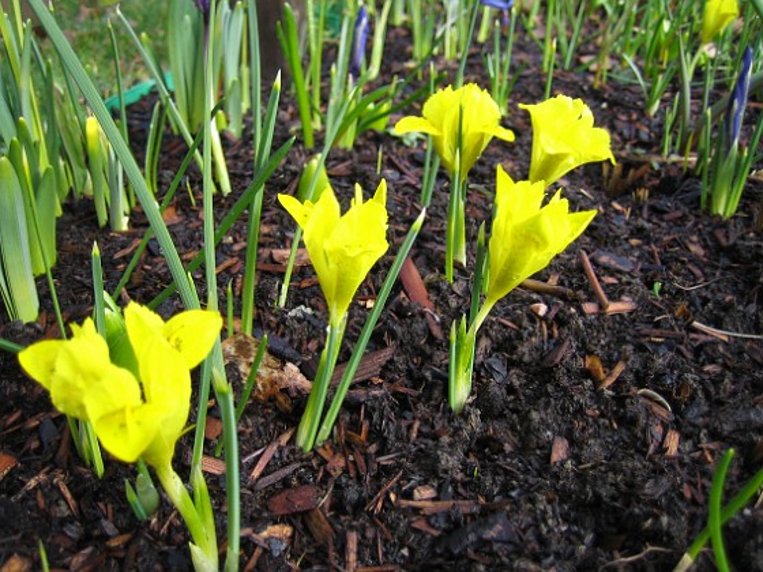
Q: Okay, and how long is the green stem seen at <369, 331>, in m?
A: Estimated 0.088 metres.
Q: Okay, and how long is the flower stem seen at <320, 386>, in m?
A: Estimated 0.048 metres.
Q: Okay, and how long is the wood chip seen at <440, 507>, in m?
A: Estimated 0.029 metres.
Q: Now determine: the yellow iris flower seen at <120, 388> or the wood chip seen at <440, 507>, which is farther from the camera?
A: The wood chip lies farther out.
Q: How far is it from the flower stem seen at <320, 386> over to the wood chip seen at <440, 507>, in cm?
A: roughly 6.1 centimetres
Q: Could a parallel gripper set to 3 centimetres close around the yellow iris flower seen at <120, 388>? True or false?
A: false
